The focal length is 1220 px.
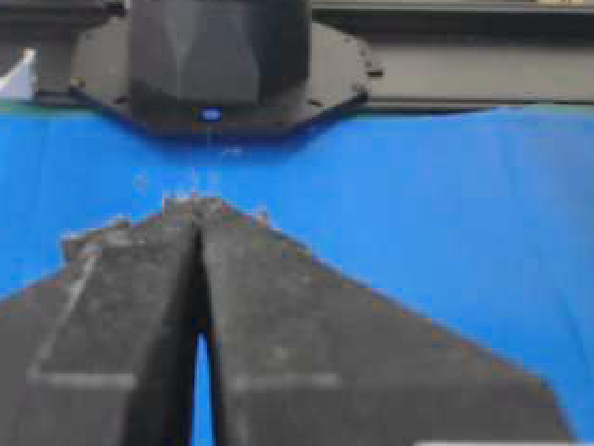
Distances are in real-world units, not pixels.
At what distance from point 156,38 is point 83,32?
114 millimetres

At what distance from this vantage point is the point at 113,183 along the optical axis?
723 mm

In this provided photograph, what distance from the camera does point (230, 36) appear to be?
0.76 metres

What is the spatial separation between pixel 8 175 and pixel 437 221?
10.04 inches

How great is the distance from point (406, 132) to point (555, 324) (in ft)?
0.68

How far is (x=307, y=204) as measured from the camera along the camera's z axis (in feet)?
2.35

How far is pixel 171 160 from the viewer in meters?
0.75

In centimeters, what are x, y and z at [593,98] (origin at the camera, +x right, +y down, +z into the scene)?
(20.4, -8.6, 85.6)

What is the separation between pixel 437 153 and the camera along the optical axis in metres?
0.78

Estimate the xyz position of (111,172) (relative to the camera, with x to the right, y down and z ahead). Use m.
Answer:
(-0.112, -0.031, 0.735)

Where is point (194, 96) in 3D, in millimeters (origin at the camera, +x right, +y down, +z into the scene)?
(-66, -81, 783)

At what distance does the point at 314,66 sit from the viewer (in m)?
0.84

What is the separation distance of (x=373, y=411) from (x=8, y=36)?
85.7 cm

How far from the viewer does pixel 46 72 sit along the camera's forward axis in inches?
33.14

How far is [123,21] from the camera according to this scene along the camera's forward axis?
885 mm

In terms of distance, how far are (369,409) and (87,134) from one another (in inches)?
27.97

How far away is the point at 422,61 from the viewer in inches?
35.34

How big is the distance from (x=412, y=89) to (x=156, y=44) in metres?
0.19
